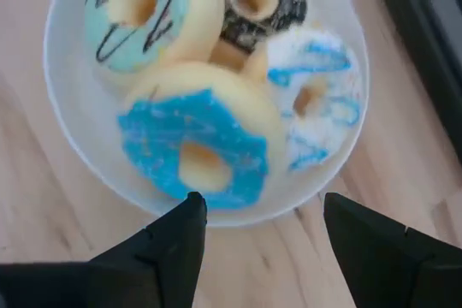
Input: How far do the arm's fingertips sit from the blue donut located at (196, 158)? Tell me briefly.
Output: approx 0.040 m
